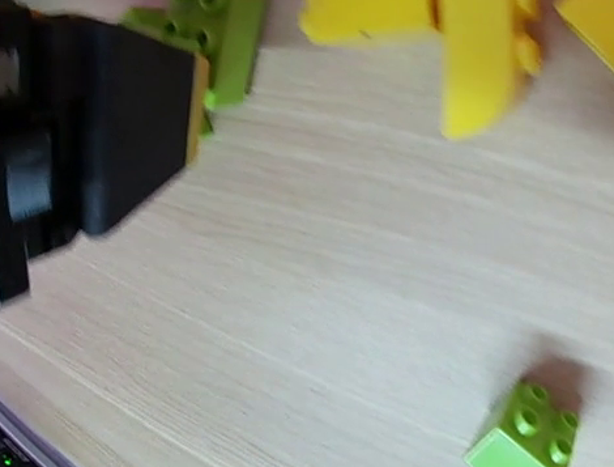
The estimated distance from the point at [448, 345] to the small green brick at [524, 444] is 50 mm.
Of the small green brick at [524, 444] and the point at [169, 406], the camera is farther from the point at [169, 406].
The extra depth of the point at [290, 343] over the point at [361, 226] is 30 mm.
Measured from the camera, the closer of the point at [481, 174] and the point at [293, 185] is the point at [481, 174].
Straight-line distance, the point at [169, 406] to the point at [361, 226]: 161 mm.
